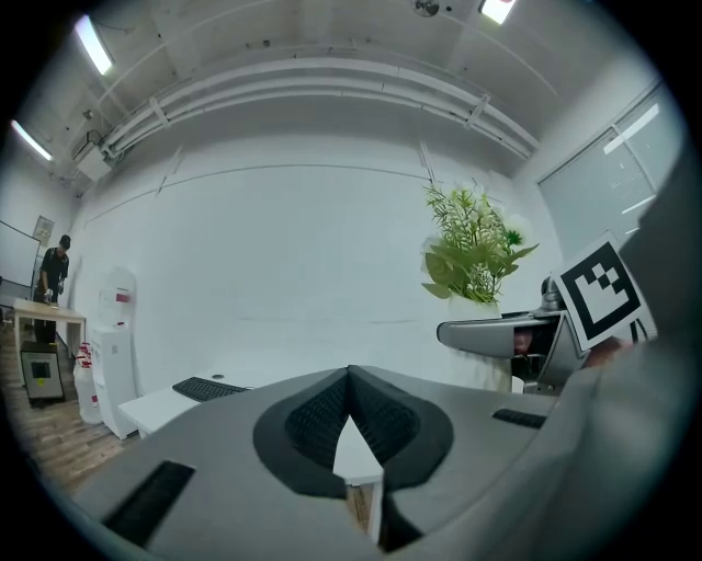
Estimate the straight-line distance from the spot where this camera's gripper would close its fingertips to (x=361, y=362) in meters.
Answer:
0.939

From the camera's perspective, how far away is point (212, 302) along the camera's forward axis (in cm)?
91.0

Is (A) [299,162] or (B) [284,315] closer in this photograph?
(B) [284,315]

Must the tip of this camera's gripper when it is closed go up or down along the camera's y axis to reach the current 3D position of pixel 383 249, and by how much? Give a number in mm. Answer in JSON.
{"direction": "up", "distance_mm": 270}

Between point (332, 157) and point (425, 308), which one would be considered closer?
point (425, 308)

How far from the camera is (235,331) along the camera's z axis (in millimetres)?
892

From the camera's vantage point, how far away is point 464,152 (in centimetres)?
157.3

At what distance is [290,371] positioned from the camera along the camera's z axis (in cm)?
87.2

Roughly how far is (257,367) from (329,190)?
1.338 metres

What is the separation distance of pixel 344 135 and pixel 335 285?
1.561 meters

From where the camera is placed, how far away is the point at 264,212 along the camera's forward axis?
3.563 ft

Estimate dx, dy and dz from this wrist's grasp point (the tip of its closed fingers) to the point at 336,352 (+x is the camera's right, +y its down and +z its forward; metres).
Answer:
(-0.104, 0.376, 0.828)

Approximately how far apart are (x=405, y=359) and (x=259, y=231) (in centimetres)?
130.9

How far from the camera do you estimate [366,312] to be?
1.015m

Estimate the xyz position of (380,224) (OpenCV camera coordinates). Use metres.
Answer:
(0.202, -0.413, 1.165)

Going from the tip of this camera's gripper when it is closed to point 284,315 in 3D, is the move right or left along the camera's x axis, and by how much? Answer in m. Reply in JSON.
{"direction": "left", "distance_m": 0.418}

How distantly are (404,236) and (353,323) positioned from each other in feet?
2.372

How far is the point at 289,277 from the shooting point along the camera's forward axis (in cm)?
100.5

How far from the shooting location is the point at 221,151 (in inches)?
46.83

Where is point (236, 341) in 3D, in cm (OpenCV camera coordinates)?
(-72.5, 38.2, 87.9)

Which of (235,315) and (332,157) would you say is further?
(332,157)

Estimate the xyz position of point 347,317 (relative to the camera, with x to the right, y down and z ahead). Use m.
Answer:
(-0.032, 0.225, 0.994)

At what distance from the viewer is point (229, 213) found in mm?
1054

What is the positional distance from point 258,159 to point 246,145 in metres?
0.351

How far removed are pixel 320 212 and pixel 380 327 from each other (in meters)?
0.892
